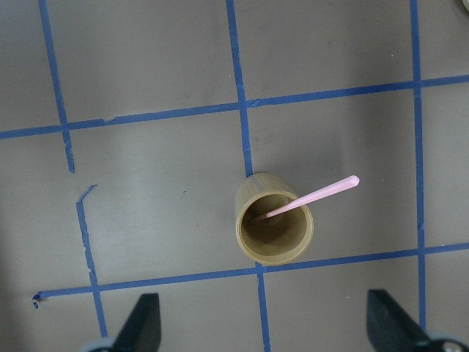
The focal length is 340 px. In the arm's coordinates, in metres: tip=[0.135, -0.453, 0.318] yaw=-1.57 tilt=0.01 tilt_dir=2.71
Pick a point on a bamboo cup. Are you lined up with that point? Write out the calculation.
Bamboo cup: at (272, 231)
Where the gripper would land: (246, 193)
Error right in the picture: about 0.034 m
Error up in the picture: about -0.046 m
Picture right, in the arm's axes = (cos(yaw), sin(yaw)) = (cos(-1.57), sin(-1.57)) = (0.001, -1.000)
Picture up, in the arm's axes = (-sin(yaw), cos(yaw)) = (1.000, 0.001)
Move = error right * picture right + error up * picture up = 0.034 * (0.001, -1.000) + (-0.046) * (1.000, 0.001) = (-0.046, -0.034) m
New position = tip + move = (0.135, -0.453) + (-0.046, -0.034) = (0.089, -0.487) m
Distance to move = sqrt((-0.046)^2 + (-0.034)^2) = 0.057 m
Lined up (within 0.02 m)? 0.057 >= 0.02, so no
